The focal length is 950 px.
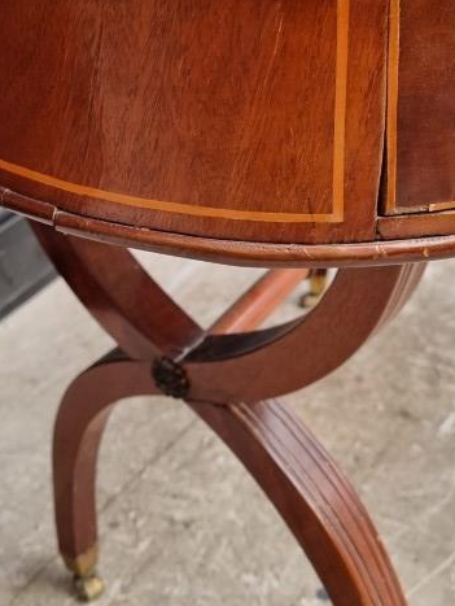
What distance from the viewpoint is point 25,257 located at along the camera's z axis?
2025 mm

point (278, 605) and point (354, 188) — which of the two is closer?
point (354, 188)

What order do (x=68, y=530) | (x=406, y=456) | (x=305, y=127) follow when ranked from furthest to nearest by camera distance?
(x=406, y=456)
(x=68, y=530)
(x=305, y=127)

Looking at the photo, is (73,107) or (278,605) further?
(278,605)

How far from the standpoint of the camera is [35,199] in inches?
29.1

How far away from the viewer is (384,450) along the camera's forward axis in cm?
162

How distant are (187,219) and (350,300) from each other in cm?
24

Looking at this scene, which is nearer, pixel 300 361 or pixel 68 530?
pixel 300 361

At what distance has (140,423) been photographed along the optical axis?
170 cm

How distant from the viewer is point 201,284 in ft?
6.76

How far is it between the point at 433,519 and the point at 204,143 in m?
1.01

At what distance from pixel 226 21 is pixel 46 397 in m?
1.27

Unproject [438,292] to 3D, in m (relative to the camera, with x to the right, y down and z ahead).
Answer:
(0.45, -0.02, 2.00)

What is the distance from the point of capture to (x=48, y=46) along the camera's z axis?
656mm

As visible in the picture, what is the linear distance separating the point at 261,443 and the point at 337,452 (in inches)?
25.1

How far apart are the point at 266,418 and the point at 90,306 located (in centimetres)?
24

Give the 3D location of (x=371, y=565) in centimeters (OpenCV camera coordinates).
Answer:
(15, 28, 104)

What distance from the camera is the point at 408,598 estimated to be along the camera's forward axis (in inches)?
53.7

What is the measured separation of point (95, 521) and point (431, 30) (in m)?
0.96

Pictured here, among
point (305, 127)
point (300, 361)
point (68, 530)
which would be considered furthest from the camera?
point (68, 530)

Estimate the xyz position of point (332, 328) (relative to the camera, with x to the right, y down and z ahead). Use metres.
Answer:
(0.10, 0.02, 0.89)

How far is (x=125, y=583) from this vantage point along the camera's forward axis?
4.64 feet

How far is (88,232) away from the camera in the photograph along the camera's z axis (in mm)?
718
